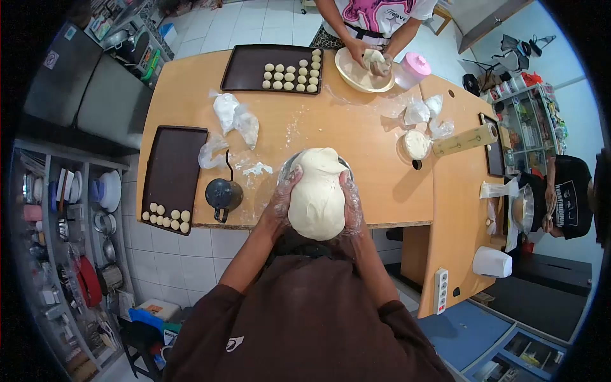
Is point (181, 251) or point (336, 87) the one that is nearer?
point (336, 87)

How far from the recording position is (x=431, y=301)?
2.230 feet

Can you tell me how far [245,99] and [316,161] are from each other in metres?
0.47

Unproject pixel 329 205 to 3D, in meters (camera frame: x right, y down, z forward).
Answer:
(0.031, 0.012, 0.318)

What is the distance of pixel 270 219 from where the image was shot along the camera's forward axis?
38.1cm

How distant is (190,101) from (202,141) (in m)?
0.17

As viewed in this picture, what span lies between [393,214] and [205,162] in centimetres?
66.3

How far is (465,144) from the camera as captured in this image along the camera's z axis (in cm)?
52.1

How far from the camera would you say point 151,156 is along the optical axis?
0.55m

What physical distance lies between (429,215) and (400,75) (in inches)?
22.97

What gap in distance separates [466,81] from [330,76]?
7.971 ft

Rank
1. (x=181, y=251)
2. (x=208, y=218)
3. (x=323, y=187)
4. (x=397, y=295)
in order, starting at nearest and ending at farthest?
(x=323, y=187) < (x=397, y=295) < (x=208, y=218) < (x=181, y=251)

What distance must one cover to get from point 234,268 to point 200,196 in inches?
13.69

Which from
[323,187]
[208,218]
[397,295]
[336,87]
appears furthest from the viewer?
[336,87]

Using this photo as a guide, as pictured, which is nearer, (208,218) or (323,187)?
(323,187)

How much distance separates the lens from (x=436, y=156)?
675 mm

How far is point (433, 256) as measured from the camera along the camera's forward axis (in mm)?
687

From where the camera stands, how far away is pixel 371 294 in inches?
13.89

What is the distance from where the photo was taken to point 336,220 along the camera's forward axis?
1.095 feet

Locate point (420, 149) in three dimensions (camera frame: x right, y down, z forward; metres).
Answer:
(0.430, -0.191, 0.658)

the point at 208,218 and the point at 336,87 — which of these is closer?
the point at 208,218

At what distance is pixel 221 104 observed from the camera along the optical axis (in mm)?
555

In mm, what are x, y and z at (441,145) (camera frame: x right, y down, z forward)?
(527, -211, 635)
